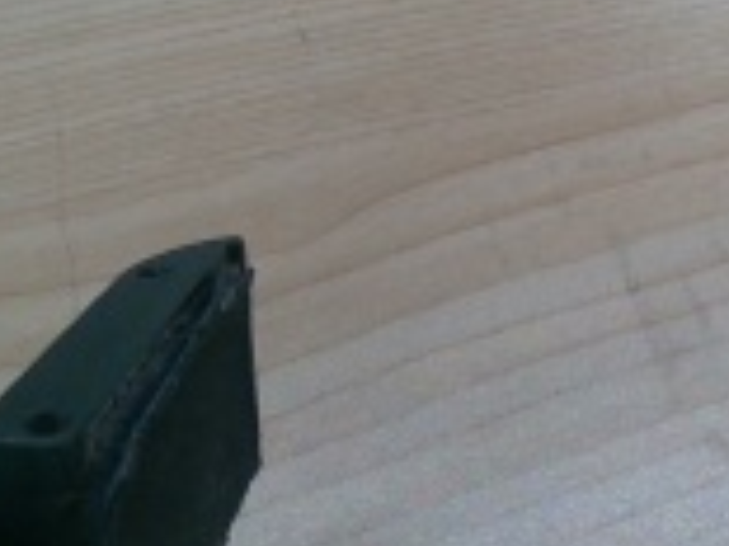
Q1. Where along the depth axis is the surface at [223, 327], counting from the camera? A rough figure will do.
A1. 4 inches

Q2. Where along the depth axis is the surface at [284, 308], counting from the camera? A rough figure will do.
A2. 7 inches

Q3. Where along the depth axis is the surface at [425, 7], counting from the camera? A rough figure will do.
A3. 8 inches

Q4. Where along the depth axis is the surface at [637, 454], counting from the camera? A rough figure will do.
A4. 6 inches

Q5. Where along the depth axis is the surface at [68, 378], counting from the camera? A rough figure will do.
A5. 3 inches

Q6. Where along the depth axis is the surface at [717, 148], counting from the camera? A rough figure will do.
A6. 7 inches

